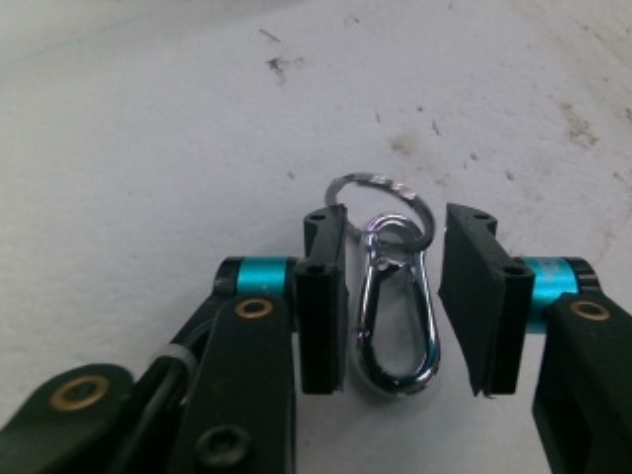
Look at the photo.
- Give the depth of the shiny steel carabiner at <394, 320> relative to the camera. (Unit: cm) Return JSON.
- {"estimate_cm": 10.3}
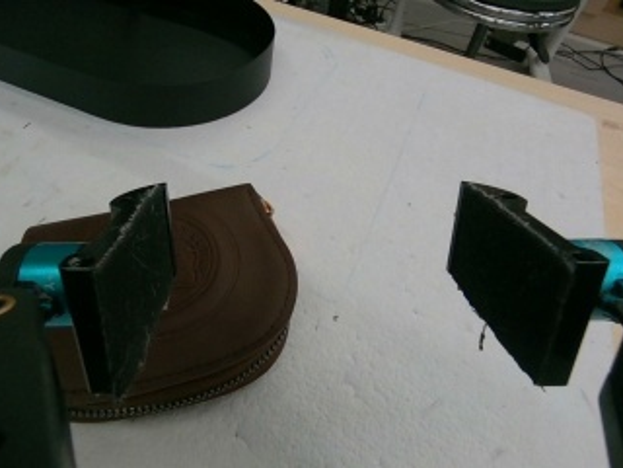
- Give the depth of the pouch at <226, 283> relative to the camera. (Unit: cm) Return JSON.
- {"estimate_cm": 15.4}
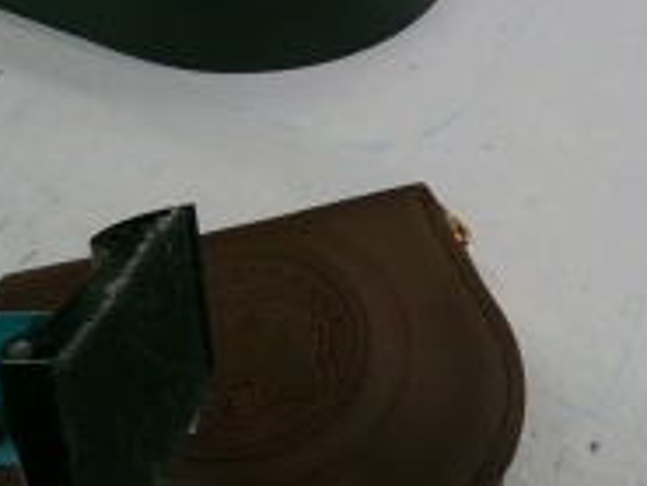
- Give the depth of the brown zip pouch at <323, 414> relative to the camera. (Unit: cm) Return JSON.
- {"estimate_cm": 13.8}
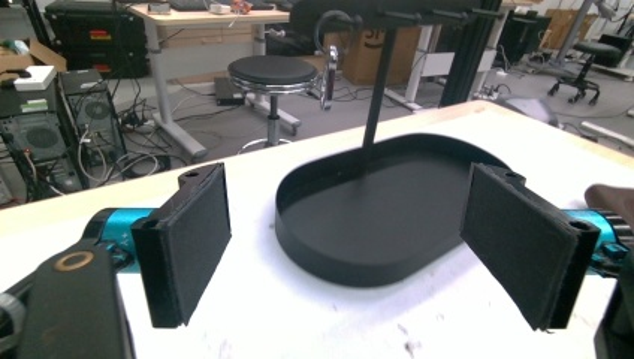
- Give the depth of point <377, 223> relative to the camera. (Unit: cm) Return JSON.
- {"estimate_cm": 32.5}
